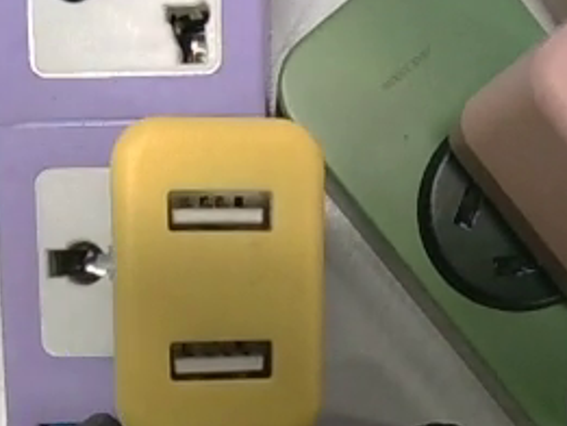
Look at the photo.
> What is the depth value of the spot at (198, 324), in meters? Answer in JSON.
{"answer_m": 0.103}
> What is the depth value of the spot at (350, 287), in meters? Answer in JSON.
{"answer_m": 0.181}
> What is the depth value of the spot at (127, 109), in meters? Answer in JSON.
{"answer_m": 0.153}
